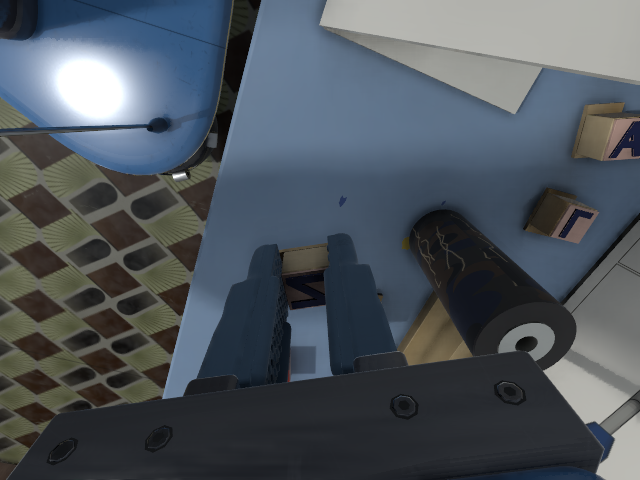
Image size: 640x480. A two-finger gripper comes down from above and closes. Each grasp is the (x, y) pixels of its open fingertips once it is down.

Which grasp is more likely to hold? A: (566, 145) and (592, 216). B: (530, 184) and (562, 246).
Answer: B

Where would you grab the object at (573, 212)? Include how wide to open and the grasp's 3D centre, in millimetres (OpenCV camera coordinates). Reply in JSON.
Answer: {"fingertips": [[540, 183], [562, 241]], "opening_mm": 47, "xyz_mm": [147, -17, 210]}

